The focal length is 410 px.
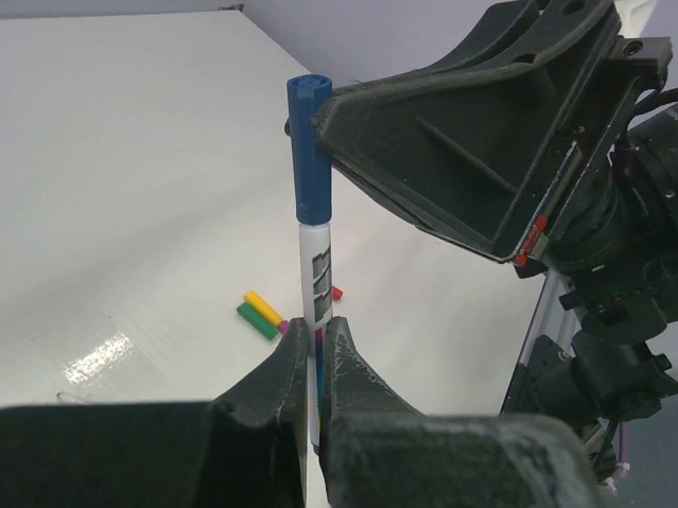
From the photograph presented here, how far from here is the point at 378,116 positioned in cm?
11.8

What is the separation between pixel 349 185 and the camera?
56.8 cm

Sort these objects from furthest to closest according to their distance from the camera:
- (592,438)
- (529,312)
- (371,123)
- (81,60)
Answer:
1. (529,312)
2. (81,60)
3. (592,438)
4. (371,123)

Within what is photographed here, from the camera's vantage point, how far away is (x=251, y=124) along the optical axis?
21.79 inches

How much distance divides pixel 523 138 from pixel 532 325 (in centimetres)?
48.4

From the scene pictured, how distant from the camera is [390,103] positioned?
11.9cm

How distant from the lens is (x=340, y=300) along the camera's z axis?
436 millimetres

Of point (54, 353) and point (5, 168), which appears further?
point (5, 168)

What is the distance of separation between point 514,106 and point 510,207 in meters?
0.04

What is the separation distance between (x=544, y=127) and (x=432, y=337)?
1.144 feet

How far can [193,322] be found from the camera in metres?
0.35

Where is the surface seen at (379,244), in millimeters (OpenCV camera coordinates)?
(51, -12, 522)

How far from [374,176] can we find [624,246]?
0.18 meters

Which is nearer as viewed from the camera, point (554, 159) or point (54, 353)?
point (554, 159)

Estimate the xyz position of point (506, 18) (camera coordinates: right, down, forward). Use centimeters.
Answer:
(6.7, -9.5, 16.4)

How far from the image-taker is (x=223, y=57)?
24.54 inches

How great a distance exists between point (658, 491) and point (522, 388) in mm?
205

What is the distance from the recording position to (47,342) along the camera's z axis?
11.40 inches

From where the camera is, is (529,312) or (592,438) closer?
(592,438)

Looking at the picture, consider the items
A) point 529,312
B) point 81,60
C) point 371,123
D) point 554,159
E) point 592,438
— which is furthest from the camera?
point 529,312

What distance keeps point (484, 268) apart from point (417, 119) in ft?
1.67

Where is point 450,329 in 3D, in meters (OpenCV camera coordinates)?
(0.132, 0.089, 0.486)

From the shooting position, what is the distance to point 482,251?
0.15m
